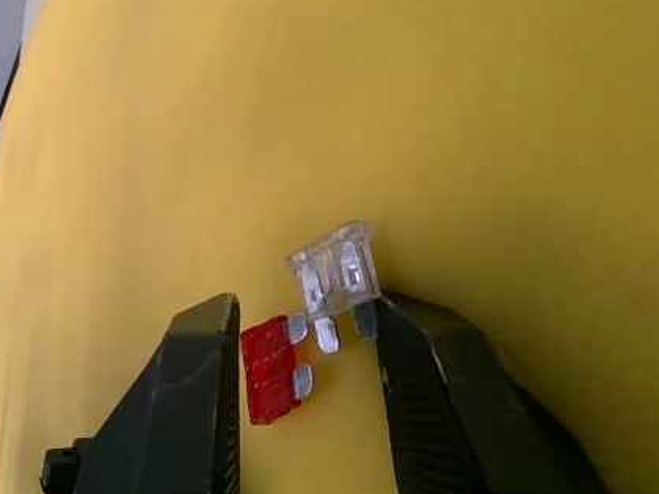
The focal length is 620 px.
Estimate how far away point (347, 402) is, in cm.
10.3
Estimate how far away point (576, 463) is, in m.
0.06
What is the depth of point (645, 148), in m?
0.07
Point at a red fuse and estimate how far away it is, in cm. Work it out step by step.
Pixel: (265, 370)
Endpoints: (272, 318), (282, 416)
Span in the image = √((282 − 272)² + (416 − 318)²) = 99 px
Real span ≈ 1.8 cm
Distance = focal length × real span ÷ span in the image = 620 × 1.8 ÷ 99 = 11.3 cm
